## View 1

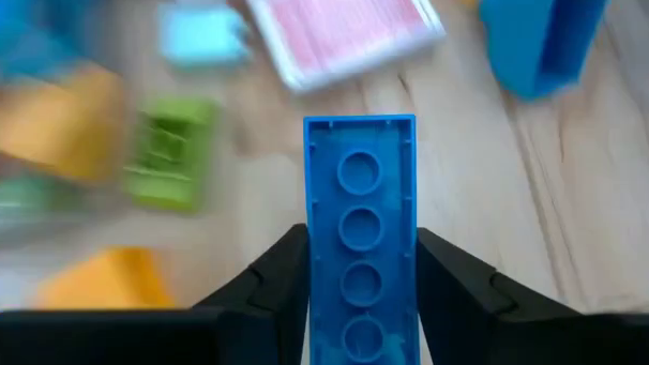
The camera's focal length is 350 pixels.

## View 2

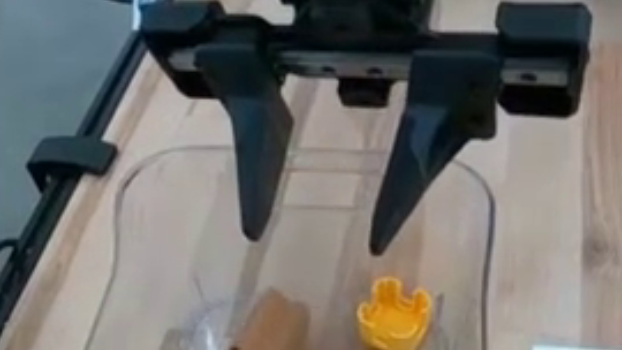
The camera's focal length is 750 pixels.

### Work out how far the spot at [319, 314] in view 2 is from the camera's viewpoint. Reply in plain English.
By my estimate, the spot at [319, 314] in view 2 is 41.6 cm from the camera.

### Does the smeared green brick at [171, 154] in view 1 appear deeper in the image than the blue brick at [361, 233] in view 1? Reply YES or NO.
YES.

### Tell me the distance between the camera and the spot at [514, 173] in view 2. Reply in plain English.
Along the camera's viewing axis, the spot at [514, 173] in view 2 is 47.8 cm out.

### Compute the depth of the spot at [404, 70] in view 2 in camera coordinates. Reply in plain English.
The image puts the spot at [404, 70] in view 2 at a depth of 31.6 cm.

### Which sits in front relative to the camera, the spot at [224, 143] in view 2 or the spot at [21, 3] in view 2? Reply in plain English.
Between the spot at [224, 143] in view 2 and the spot at [21, 3] in view 2, the one closer to the camera is the spot at [224, 143] in view 2.

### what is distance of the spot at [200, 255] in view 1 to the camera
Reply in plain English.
The distance from the camera to the spot at [200, 255] in view 1 comes out to 18.4 cm.

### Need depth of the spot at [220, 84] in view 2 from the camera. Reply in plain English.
The image puts the spot at [220, 84] in view 2 at a depth of 31.7 cm.

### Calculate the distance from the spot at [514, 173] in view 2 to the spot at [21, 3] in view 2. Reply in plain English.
Measured point to point, the spot at [514, 173] in view 2 and the spot at [21, 3] in view 2 are 204.6 cm apart.

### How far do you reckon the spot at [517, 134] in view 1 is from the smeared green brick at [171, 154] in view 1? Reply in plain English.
The distance from the spot at [517, 134] in view 1 to the smeared green brick at [171, 154] in view 1 is 18.6 cm.

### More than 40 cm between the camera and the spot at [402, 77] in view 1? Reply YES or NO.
NO.

